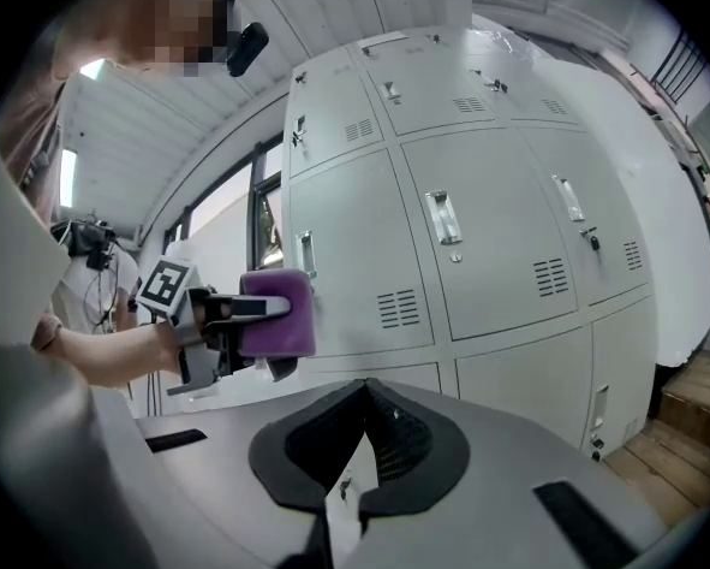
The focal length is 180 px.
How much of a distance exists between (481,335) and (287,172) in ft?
1.953

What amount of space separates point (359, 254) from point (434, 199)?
179 millimetres

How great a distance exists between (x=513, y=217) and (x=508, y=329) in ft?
0.662

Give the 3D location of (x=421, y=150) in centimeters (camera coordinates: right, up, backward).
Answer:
(13.9, 28.9, -33.0)

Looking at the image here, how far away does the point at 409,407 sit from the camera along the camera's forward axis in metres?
0.071

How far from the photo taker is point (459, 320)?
10.79 inches

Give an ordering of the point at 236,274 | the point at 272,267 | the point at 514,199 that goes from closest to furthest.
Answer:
the point at 514,199 < the point at 272,267 < the point at 236,274

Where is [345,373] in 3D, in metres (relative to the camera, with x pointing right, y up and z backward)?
(-0.020, -0.173, -0.331)

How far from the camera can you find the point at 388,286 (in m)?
0.322

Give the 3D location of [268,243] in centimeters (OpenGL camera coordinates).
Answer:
(-78.5, 37.4, -155.7)

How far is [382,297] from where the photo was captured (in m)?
0.324

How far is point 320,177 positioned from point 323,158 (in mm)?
63

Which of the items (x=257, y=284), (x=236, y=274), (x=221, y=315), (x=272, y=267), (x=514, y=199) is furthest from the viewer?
(x=236, y=274)

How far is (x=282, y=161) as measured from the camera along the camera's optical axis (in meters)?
0.468

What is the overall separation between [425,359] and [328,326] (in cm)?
19.3

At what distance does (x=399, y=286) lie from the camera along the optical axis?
0.316 metres

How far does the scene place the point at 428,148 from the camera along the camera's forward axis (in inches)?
12.79

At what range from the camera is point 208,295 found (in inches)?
7.13

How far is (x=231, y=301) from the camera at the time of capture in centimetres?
19.6

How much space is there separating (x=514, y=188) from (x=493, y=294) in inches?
8.55

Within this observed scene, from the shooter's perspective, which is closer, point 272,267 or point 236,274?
point 272,267

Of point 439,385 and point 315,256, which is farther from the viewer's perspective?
point 315,256
